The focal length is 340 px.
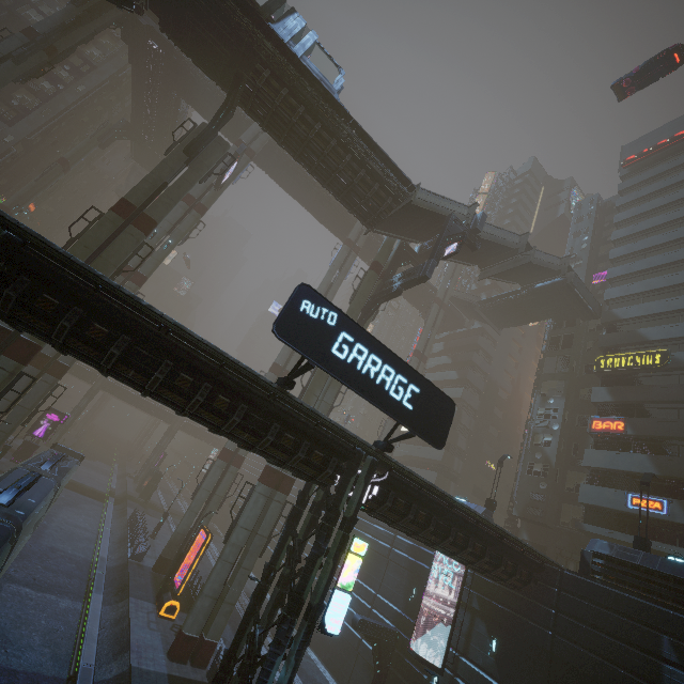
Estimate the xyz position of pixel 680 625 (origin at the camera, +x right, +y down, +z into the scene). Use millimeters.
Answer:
(13553, 11369, 13703)

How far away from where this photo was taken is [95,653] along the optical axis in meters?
15.9

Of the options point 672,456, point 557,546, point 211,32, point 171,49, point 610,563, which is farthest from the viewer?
point 171,49

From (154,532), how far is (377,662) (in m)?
24.2

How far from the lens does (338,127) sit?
71.1ft

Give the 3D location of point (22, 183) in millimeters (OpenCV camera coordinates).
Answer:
(-43959, -21869, 47125)

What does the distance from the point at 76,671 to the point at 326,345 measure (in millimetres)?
18845

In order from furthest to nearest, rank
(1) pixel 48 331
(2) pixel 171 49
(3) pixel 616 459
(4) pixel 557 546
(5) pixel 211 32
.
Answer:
(2) pixel 171 49 → (4) pixel 557 546 → (3) pixel 616 459 → (5) pixel 211 32 → (1) pixel 48 331

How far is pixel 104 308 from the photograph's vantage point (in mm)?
9570

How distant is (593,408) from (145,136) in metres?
63.1

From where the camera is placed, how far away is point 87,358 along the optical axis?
32.6 ft

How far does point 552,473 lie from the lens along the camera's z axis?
3138 cm

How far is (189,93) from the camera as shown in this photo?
1519 inches

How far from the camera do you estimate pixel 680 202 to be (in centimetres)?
3594

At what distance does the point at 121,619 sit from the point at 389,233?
31.2m

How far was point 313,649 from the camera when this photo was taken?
26.8 m

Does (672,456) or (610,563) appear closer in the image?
(610,563)

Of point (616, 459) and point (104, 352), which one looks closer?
point (104, 352)

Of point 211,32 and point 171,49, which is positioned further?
point 171,49

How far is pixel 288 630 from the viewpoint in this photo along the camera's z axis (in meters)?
11.4

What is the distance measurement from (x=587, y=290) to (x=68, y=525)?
54262 mm

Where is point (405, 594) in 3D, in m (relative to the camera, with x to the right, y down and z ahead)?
(4.38, 17.43, 23.58)

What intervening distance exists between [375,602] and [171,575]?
14.8 meters
